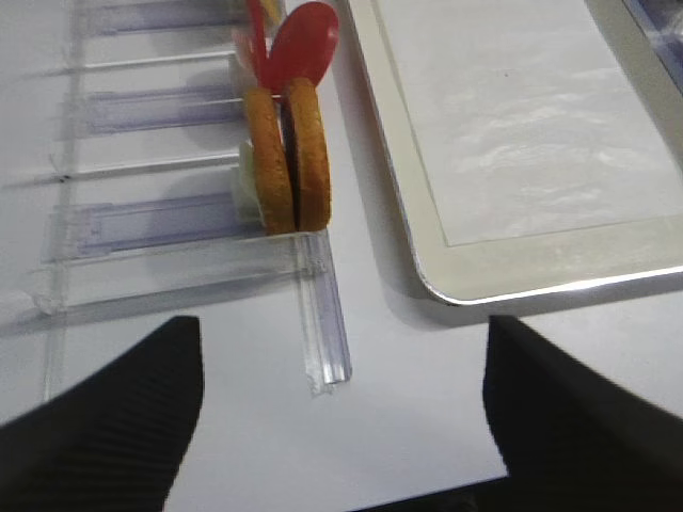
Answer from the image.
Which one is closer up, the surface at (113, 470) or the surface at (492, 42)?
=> Pretty sure it's the surface at (113, 470).
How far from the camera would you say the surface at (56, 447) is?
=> Roughly 2.6 in from the viewpoint.
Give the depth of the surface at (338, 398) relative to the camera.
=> It's about 12.7 in away.
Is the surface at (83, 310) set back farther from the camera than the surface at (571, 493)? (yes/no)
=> yes
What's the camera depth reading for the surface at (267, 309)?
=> 13.7 in from the camera.
